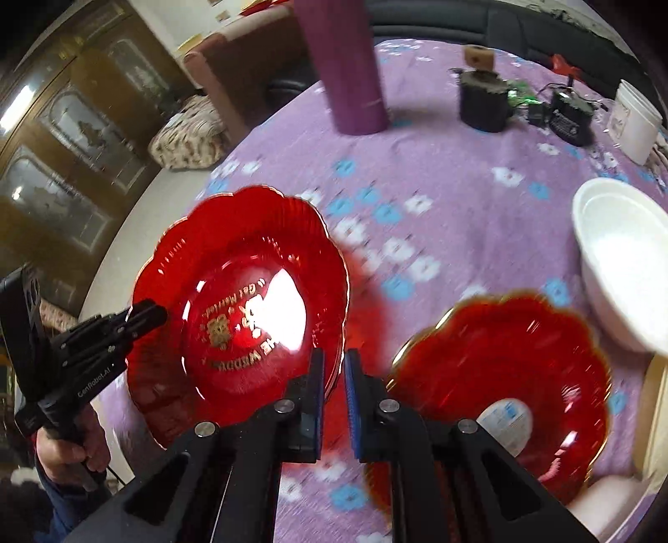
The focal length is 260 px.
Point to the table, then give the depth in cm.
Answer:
(418,176), 20.0 cm

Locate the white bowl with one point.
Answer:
(622, 260)

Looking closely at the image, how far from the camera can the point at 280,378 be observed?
171 mm

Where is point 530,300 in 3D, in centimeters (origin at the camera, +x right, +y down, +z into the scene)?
(11.7, 0.7, 11.6)

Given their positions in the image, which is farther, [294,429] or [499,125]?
[499,125]

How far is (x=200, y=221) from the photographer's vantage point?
19.5cm

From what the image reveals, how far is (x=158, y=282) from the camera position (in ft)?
0.646

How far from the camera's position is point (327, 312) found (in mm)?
159

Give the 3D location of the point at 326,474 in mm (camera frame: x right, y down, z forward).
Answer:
(-2, 123, 138)

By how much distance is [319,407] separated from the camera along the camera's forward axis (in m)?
0.080

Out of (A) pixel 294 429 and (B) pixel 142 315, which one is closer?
(A) pixel 294 429

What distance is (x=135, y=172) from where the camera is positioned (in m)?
2.053

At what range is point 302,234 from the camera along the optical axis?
179mm

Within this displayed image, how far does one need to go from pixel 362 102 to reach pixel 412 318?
0.209 metres

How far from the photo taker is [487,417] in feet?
0.402

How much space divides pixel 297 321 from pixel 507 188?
0.682 ft

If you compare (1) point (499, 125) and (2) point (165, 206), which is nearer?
(1) point (499, 125)

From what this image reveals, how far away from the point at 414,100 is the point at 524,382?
321 mm

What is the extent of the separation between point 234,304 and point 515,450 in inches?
9.33
